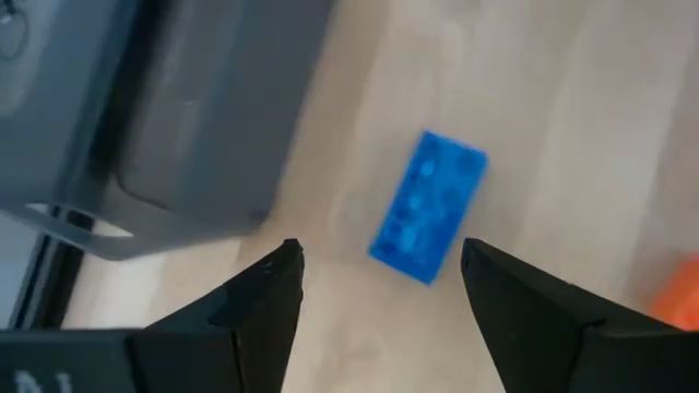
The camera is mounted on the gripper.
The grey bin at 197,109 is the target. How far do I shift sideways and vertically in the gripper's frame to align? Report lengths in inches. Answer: Left 4.2 in / up 1.3 in.
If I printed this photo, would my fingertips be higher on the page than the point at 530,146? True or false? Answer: False.
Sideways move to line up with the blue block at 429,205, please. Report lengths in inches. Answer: Right 0.9 in.
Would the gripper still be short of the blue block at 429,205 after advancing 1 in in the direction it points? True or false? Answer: True.
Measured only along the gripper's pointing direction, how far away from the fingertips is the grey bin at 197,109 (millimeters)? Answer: 129 mm.
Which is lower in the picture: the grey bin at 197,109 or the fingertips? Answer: The fingertips.
